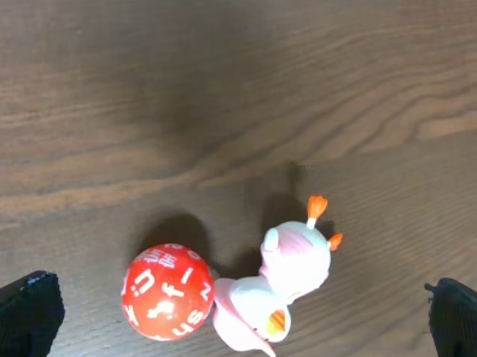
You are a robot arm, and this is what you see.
if the hand moves 21 cm straight ahead, does it still fall short of the pink-and-white duck toy at pixel (x=252, y=298) Answer: Nope.
am i left of the red ball at pixel (x=167, y=293) Answer: Nope.
If the end effector travels 30 cm straight along where it's pointed, does it stop short of the red ball at pixel (x=167, y=293)? Answer: Nope.
How far must I translate sideways so my jaws align with the pink-and-white duck toy at pixel (x=252, y=298) (cm)? Answer: Right 0.8 cm.
